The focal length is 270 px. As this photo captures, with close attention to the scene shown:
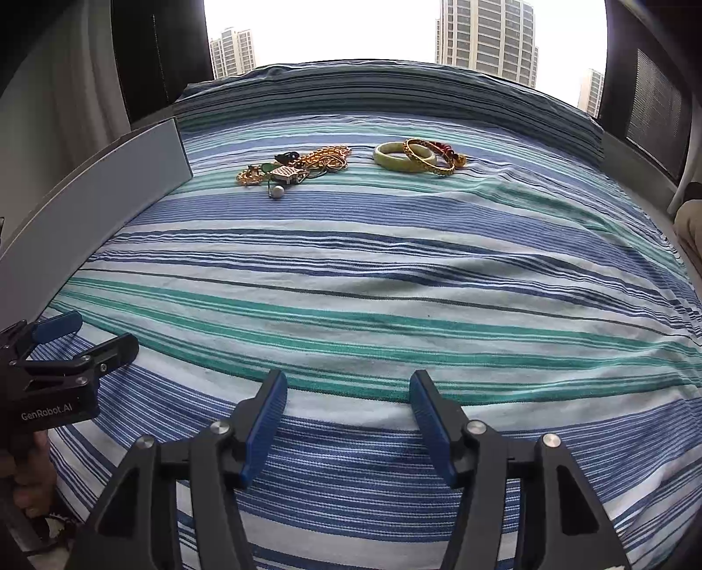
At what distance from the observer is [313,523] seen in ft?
0.267

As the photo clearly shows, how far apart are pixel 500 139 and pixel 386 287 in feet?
1.505

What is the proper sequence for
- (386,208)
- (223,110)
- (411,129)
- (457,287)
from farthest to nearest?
(223,110) > (411,129) > (386,208) > (457,287)

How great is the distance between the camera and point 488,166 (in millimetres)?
283

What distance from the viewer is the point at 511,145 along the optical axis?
0.363 meters

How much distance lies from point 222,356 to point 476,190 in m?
0.257

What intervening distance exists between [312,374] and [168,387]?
8.4 cm

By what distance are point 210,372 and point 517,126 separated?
0.704m

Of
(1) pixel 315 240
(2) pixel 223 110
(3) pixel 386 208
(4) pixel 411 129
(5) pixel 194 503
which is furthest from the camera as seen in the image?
(2) pixel 223 110

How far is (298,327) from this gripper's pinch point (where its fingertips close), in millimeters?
39

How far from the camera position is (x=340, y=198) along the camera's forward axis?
229mm

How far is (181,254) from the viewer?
0.633 feet

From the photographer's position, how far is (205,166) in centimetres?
32.7

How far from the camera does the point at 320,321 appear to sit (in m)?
0.146

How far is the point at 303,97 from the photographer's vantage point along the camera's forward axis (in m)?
0.485

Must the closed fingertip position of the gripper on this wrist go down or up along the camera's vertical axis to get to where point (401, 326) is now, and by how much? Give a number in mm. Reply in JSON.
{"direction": "up", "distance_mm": 24}

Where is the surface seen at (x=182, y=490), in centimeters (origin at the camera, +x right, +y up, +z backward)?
(-7.8, -8.9, -8.5)

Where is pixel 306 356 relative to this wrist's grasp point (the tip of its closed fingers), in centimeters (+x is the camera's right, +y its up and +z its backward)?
(-2.3, 0.9, -0.4)

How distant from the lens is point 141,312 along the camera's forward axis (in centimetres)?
15.6

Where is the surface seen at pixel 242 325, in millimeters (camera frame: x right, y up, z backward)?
(-61, -14, -146)

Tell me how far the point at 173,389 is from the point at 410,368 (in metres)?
0.126

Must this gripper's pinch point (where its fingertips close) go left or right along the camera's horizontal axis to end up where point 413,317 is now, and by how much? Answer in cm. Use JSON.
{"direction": "right", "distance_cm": 3.5}

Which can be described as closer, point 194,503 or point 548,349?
point 194,503

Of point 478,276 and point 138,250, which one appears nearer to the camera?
point 478,276

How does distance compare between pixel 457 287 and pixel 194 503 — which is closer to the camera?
pixel 194 503

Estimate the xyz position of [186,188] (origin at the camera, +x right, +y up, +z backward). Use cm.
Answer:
(-21.1, 14.9, -28.3)

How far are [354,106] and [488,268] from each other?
0.532 m
